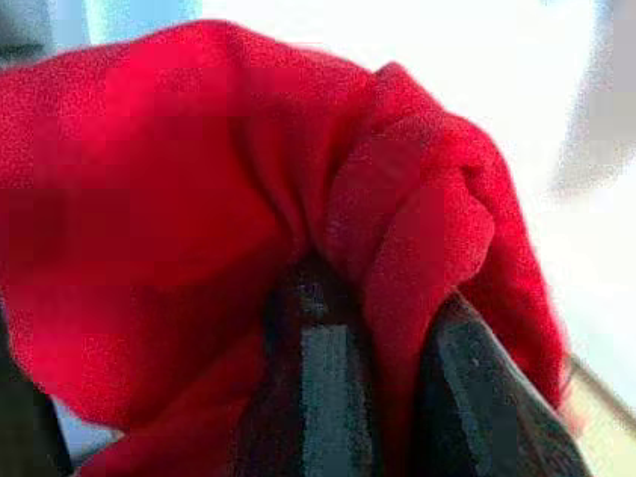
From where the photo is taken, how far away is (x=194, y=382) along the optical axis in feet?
0.325

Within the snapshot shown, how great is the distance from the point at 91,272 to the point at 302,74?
4.5 centimetres

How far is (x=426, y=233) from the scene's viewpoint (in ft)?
0.229

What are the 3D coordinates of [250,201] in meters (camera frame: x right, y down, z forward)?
(-0.011, -0.006, 0.096)

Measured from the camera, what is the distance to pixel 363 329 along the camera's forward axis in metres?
0.069

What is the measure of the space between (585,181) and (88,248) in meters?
0.302

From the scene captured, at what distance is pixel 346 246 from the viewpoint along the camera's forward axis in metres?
0.081

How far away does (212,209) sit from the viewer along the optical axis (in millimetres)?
95

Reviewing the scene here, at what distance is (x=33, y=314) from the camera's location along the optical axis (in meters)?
0.096

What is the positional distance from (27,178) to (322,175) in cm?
4.4

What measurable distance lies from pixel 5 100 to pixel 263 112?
0.038 m

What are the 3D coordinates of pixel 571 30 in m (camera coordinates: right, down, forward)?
(0.102, -0.084, 0.248)

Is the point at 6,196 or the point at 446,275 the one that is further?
the point at 6,196

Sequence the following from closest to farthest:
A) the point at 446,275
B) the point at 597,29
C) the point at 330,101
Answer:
the point at 446,275
the point at 330,101
the point at 597,29

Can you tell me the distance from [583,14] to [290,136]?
0.662ft

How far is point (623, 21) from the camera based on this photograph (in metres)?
0.257

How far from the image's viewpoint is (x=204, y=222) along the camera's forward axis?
95 mm

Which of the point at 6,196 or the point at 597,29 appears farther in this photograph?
the point at 597,29

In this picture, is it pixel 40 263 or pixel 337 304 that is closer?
pixel 337 304

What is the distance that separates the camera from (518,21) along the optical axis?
23.3cm

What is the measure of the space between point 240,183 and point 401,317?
40mm

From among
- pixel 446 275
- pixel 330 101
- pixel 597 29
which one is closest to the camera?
pixel 446 275

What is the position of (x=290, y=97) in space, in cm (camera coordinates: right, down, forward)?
(-0.4, -2.1, 9.3)
